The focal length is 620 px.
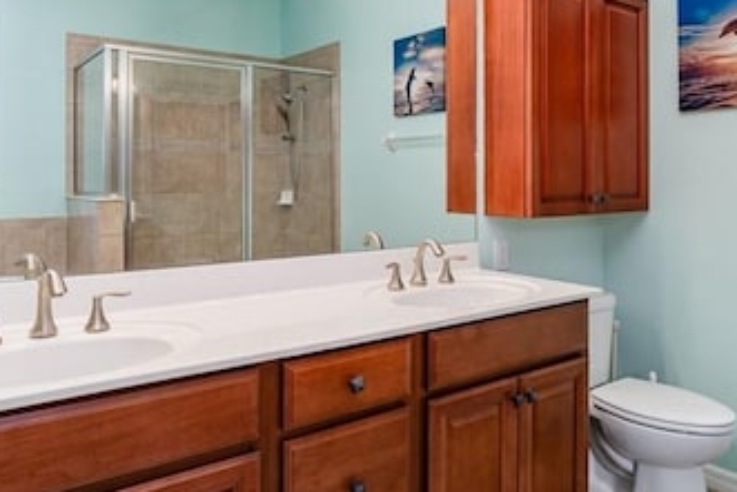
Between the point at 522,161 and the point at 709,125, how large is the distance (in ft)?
2.81

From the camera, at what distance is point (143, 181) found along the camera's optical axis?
1669 millimetres

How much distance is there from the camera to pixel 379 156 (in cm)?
212

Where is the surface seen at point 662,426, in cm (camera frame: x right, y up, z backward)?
(94, -56, -201)

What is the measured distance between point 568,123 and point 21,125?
171 cm

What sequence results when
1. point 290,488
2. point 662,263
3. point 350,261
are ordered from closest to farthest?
point 290,488 < point 350,261 < point 662,263

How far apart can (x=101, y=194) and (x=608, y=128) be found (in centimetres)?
181

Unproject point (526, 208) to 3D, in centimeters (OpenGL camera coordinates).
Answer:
(56, 14, -214)

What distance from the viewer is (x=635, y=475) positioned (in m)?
2.22

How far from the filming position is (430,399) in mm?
1572

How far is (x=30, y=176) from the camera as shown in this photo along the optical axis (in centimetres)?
153

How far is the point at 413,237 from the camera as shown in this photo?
2.22m

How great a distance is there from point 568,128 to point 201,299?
1392 millimetres

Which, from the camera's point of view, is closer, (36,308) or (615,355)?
(36,308)

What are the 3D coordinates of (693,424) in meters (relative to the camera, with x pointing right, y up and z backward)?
(1.03, -0.55, -1.97)

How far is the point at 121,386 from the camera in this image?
1153 millimetres

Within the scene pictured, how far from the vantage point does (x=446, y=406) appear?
1587 mm

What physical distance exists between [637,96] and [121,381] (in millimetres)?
2216

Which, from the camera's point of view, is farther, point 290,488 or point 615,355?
point 615,355

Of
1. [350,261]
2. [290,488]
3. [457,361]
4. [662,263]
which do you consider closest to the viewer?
[290,488]

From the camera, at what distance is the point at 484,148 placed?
2275 mm

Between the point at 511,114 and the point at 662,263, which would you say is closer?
the point at 511,114

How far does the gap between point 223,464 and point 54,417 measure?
1.07 feet
